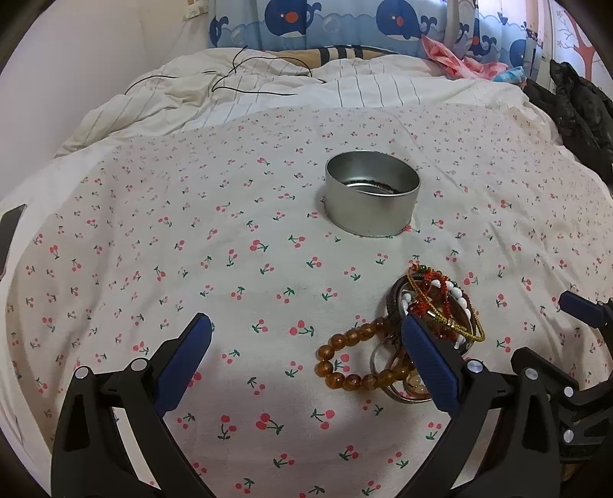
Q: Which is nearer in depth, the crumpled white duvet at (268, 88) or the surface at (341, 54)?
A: The crumpled white duvet at (268, 88) is in front.
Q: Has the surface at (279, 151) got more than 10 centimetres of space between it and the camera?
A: yes
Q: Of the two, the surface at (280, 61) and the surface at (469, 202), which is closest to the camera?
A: The surface at (469, 202), it seems.
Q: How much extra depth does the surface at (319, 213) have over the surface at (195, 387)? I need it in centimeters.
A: The surface at (319, 213) is 11.2 centimetres farther back.
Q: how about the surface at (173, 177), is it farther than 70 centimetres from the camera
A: no
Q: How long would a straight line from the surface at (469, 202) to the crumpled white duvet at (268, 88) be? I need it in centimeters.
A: I'd say 62.9 centimetres.
